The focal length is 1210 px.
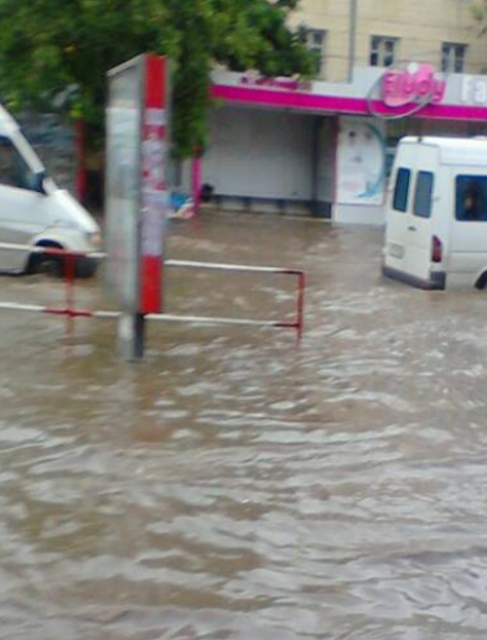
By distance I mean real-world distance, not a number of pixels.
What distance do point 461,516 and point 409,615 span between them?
162 cm

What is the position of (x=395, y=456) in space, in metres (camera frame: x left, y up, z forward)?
(-1.04, -0.93, 8.29)

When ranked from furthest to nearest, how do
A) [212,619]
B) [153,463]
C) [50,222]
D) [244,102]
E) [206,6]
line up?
[244,102]
[206,6]
[50,222]
[153,463]
[212,619]

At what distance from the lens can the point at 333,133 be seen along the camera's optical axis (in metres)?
33.4

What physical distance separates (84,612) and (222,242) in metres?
19.8

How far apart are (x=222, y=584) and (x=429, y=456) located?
2996 mm

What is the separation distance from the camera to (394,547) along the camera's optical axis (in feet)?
21.0

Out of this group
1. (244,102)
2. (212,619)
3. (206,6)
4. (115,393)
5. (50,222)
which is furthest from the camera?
(244,102)

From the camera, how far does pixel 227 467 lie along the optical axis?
305 inches

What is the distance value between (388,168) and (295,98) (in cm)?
384

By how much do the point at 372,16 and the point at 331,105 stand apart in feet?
21.3

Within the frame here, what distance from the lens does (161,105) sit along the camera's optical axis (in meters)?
9.91

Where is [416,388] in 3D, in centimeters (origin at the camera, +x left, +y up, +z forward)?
(-151, -60, 1064)

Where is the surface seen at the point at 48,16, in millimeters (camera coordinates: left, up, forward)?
(3510, 5470, 21928)

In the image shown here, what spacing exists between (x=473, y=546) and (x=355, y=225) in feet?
86.9

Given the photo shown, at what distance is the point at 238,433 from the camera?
8.62 metres

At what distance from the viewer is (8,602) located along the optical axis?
5272 millimetres

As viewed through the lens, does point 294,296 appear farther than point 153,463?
Yes

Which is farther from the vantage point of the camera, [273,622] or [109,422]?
[109,422]

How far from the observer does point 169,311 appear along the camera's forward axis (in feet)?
47.8

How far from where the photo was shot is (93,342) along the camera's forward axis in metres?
11.5

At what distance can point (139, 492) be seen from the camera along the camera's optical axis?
23.1 ft

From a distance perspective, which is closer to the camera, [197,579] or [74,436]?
[197,579]
